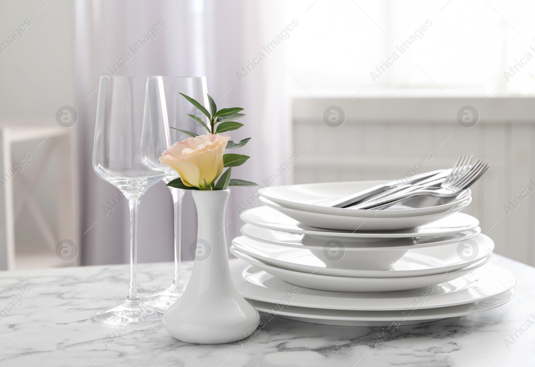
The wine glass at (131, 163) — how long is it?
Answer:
I'd say 22.8 centimeters.
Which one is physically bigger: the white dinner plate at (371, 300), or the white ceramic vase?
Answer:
The white dinner plate, in real size.
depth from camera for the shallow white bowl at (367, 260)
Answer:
Looks like 70.3 centimeters.
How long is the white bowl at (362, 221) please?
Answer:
About 18.7 centimeters, I think.
